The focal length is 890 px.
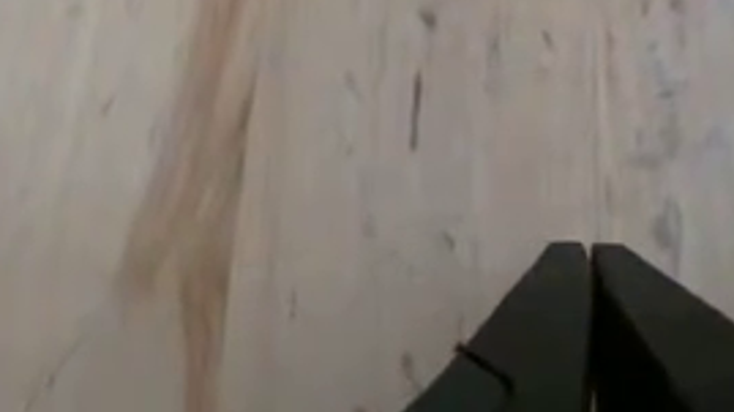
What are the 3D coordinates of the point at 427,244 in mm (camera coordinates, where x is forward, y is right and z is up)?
(112, 8, -5)

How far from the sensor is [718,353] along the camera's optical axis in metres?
0.071

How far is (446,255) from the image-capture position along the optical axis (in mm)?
111

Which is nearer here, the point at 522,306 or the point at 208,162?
the point at 522,306

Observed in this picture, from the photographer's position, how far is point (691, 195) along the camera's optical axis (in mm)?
109

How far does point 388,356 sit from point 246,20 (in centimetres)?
5.0

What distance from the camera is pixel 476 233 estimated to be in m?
0.112

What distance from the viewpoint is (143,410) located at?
0.367 feet

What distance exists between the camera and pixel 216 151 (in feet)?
0.391

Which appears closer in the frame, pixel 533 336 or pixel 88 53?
pixel 533 336

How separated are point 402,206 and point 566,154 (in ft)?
0.074

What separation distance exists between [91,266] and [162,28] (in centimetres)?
3.3

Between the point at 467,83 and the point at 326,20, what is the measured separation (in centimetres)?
2.2

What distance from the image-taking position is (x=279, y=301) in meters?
0.113

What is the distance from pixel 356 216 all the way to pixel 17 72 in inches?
2.01

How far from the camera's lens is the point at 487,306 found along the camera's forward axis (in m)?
0.109

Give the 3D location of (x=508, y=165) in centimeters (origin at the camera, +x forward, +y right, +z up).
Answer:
(11.3, 1.9, 0.5)

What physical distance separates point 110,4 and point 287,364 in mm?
57

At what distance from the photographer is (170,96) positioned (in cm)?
12.2

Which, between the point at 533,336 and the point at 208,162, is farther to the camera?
the point at 208,162

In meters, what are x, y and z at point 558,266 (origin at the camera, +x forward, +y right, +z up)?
(0.095, 0.021, -0.007)
